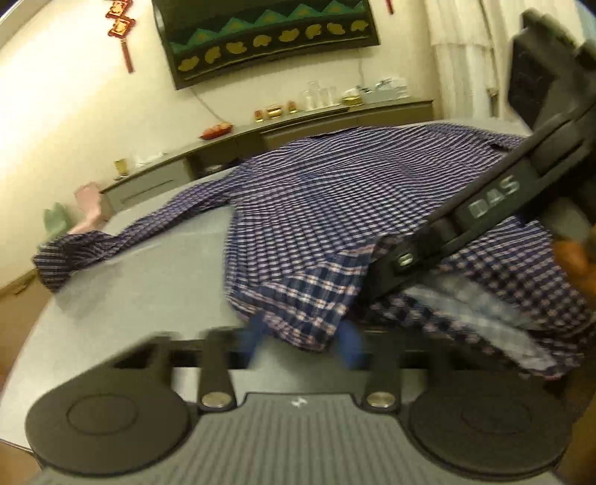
1. depth from camera for the point at (160, 152)
No need to be exact.
About 1.6 m
2. Let me know the depth of the point at (379, 76). No need to be exact.
About 1.6 m
3. From the point at (160, 152), how far is the point at (392, 108)? No need to be exact.
About 1.5 m
4. What distance is the point at (392, 108) from the camera at? No need to be exact.
About 1.5 m
